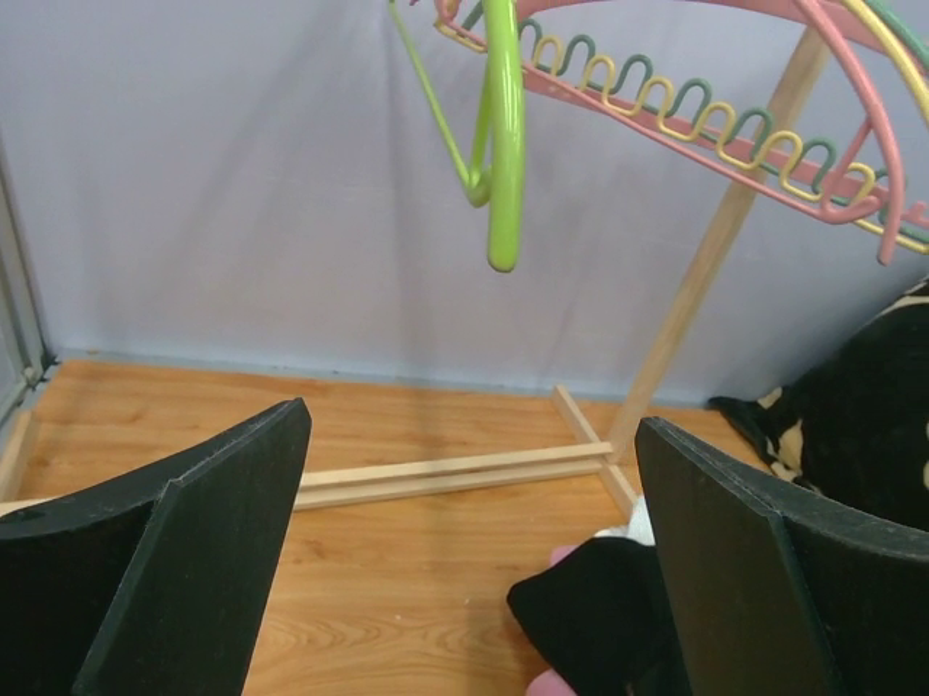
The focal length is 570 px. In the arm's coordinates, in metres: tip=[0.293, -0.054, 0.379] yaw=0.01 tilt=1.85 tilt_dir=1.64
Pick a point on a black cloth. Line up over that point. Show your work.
Black cloth: pixel (595, 612)
Going straight down, the gripper lands: below the image
Offset right in the image ≈ 0.141 m
Offset up in the image ≈ 0.114 m
Image right, in the arm's axes = (cos(yaw), sin(yaw)) = (cos(0.01), sin(0.01)) = (1.000, 0.010)
Image up, in the arm's axes = (-sin(yaw), cos(yaw)) = (-0.010, 1.000)
Move = offset right × image right + offset up × image up = 0.141 × (1.000, 0.010) + 0.114 × (-0.010, 1.000) = (0.140, 0.115) m
New position = tip + move = (0.293, -0.054) + (0.140, 0.115) = (0.433, 0.061) m
Length of the move = √(0.140² + 0.115²) = 0.181 m
Already lined up (within 0.02 m)? 0.181 ≥ 0.02, so no
